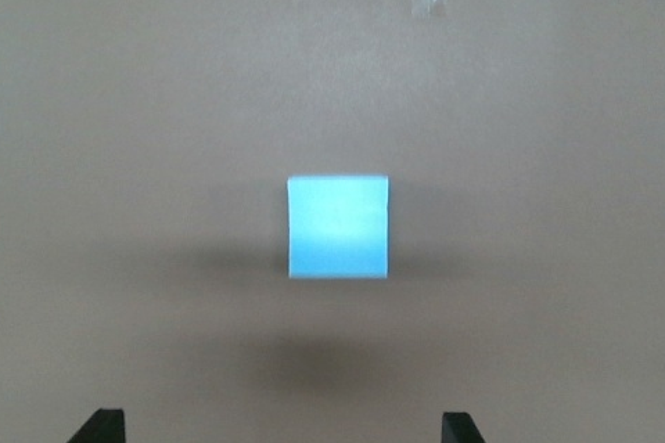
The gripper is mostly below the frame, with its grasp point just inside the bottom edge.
Find: distance between gripper tips and the light blue block at <337, 212>. Report lengths in cm. 18.8 cm
